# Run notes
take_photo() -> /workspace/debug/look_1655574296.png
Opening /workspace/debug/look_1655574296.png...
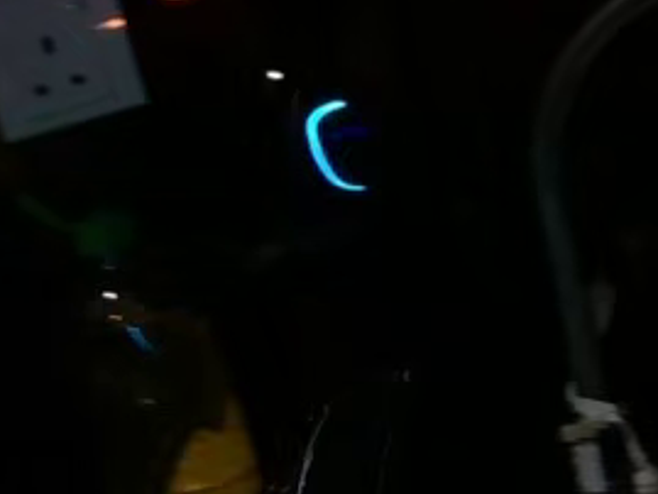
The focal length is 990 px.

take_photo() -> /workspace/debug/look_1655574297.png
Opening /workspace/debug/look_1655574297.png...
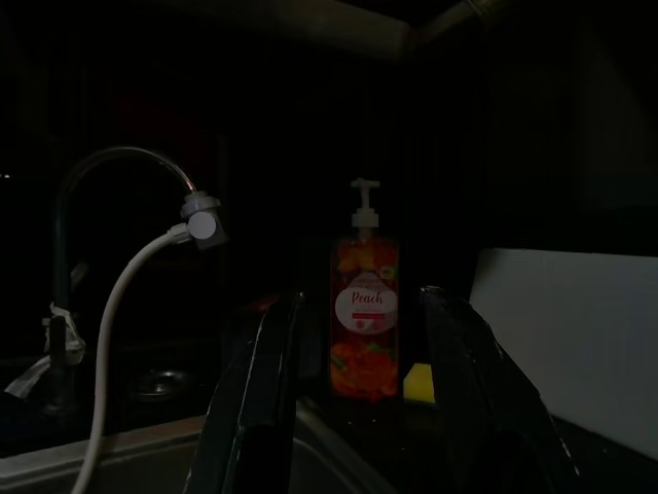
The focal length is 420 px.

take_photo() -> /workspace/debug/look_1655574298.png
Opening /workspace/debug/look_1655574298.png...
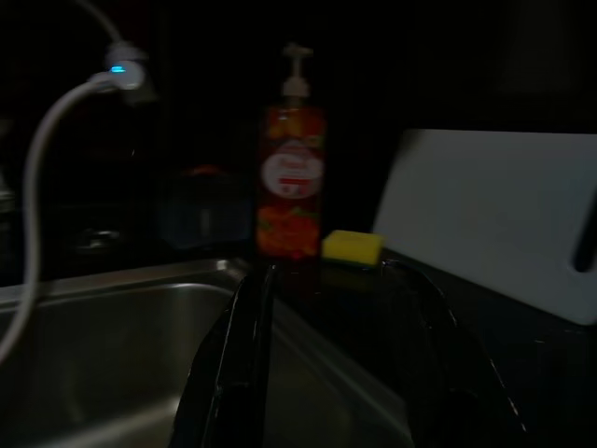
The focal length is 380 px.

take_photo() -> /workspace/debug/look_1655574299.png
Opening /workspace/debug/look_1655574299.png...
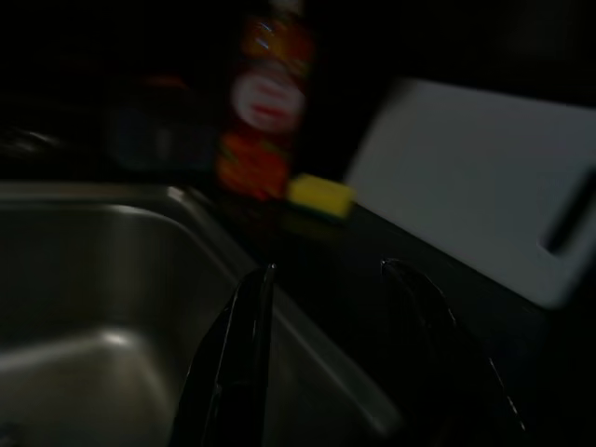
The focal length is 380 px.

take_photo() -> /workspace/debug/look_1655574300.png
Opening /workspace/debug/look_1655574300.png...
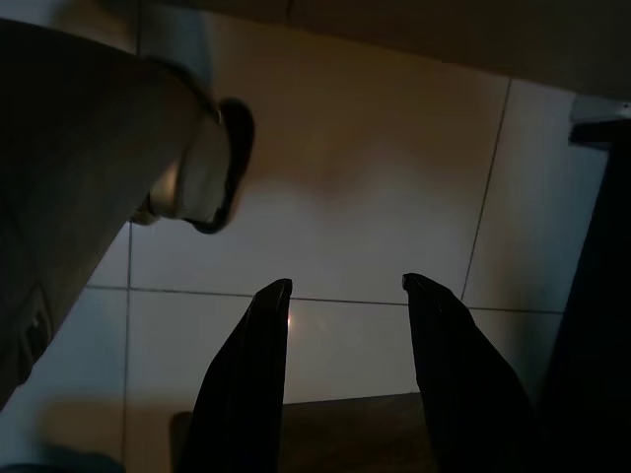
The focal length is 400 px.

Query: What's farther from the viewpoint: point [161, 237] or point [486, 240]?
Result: Looks like point [486, 240].
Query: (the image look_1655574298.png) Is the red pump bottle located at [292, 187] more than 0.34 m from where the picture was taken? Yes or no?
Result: Yes.
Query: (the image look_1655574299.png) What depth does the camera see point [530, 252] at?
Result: 0.407 m.
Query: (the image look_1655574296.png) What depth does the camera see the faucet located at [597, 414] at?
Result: 0.446 m, roughly.
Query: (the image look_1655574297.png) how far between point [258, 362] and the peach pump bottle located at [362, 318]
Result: They're about 0.437 m apart.
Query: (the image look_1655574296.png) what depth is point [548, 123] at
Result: The camera is 0.434 m from point [548, 123].
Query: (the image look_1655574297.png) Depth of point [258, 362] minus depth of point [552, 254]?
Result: Looks like -0.451 m.
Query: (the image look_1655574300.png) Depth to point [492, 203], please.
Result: 0.651 m.
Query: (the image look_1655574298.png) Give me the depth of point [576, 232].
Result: It's 0.414 m away.
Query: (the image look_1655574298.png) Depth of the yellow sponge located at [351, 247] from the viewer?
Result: Estimated at 0.502 m.
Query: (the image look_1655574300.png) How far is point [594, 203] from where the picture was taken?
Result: Depth: 0.681 m.
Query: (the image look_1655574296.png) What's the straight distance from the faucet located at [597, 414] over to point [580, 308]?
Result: Best guess: 0.050 m.
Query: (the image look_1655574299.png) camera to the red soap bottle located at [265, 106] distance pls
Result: About 0.425 m from the camera.
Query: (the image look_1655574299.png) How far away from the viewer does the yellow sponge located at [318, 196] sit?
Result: That's 0.459 m.
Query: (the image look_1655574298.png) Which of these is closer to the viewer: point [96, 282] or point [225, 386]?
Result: Point [225, 386] is nearer.
